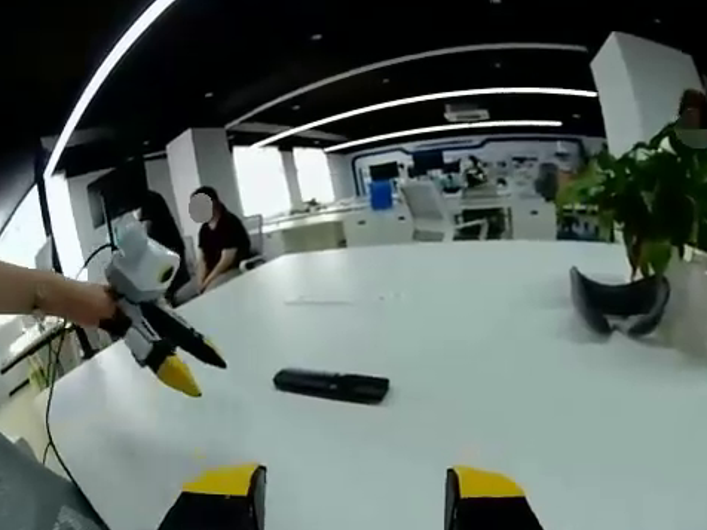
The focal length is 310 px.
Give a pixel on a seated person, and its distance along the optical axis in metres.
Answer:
(223,241), 2.089 metres

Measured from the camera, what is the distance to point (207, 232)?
2.08 meters

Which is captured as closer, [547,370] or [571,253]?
[547,370]

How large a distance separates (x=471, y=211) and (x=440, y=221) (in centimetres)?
78.7

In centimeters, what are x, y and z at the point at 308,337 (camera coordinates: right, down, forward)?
(-7.6, 12.1, 50.9)

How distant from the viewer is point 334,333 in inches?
19.95

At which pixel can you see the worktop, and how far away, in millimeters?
(498, 382), 305 millimeters

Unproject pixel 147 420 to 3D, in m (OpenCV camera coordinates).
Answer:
(-0.284, 0.200, 0.320)

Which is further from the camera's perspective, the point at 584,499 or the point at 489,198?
the point at 489,198

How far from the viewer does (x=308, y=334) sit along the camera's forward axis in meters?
0.52

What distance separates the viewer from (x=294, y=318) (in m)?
0.60

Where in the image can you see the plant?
(655, 196)

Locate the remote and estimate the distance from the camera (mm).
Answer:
(331,383), 344 mm

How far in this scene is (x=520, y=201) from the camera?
2380 millimetres

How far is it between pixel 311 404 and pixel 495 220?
8.662ft

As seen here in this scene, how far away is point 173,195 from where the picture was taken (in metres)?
3.90

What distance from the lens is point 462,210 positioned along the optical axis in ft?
8.88

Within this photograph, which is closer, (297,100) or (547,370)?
(547,370)

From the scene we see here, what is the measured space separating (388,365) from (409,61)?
145.84 inches

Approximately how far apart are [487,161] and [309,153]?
2995 millimetres

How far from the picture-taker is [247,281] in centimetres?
102.0
